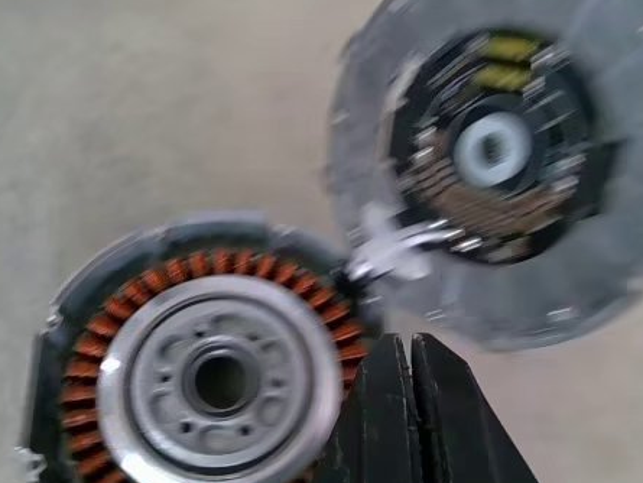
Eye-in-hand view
- From where this photo was taken, how far away is the surface at column 74, row 409? Reply in plain English.
- Relative to the camera, the surface at column 74, row 409 sits at a depth of 0.140 metres.
- Given the surface at column 97, row 385 and the surface at column 10, row 248, return the one closer to the camera. Reply in plain English.
- Weighing the surface at column 97, row 385 against the surface at column 10, row 248 for camera distance, the nearer is the surface at column 97, row 385.
- i need the depth for the surface at column 247, row 386
Reply in plain English.
- Judging by eye, the surface at column 247, row 386 is 0.144 metres from the camera.
- Can you tell if the surface at column 59, row 234 is closer to the camera than the surface at column 471, row 311?
- no
- For this image, determine the depth of the surface at column 445, row 39. Reply in plain English.
- Relative to the camera, the surface at column 445, row 39 sits at a depth of 0.135 metres.
- Straight-line distance, the surface at column 10, row 248 to the surface at column 445, row 39? Reply in plain English.
- The distance from the surface at column 10, row 248 to the surface at column 445, row 39 is 0.147 metres.
